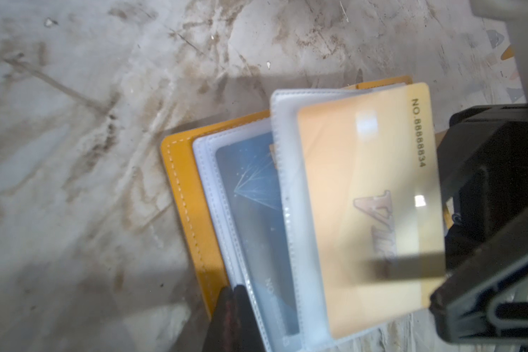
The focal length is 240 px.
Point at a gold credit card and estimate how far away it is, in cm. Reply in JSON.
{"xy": [367, 136], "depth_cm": 8.7}
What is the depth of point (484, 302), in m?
0.070
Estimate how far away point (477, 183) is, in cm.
10.6
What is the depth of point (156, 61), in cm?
10.6
